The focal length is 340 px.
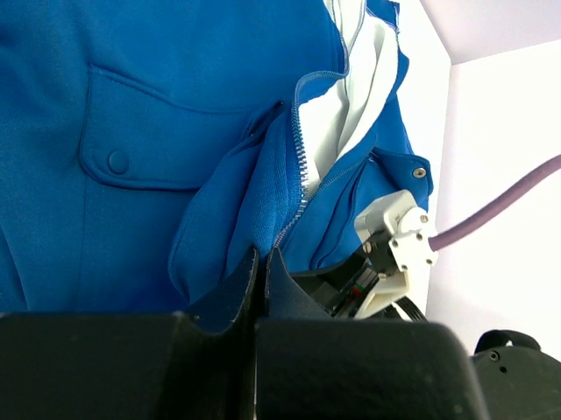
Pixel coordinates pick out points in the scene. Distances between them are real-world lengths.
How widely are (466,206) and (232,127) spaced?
2.205ft

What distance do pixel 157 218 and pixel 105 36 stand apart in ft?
0.375

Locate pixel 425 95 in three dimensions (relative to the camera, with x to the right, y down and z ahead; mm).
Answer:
(297, -236, 690)

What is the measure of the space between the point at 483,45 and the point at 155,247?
844mm

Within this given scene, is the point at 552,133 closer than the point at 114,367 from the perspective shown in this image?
No

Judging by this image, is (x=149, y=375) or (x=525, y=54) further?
(x=525, y=54)

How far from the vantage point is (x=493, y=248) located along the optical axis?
2.336ft

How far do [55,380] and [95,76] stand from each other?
0.700 feet

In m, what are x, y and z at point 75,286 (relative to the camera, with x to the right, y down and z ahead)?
(-0.117, 0.043, 0.195)

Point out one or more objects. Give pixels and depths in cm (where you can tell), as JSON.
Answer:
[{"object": "snap button", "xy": [117, 162], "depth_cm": 21.0}, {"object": "zipper teeth", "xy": [302, 153]}]

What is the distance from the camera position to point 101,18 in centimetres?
20.1

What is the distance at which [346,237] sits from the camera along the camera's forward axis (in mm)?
388

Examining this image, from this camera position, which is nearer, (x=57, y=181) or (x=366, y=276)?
(x=57, y=181)

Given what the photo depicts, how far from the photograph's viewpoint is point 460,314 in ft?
2.406

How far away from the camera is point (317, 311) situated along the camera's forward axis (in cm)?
8.0

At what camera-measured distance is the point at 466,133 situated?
784 millimetres

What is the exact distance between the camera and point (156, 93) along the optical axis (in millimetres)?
227

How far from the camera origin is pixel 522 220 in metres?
0.688
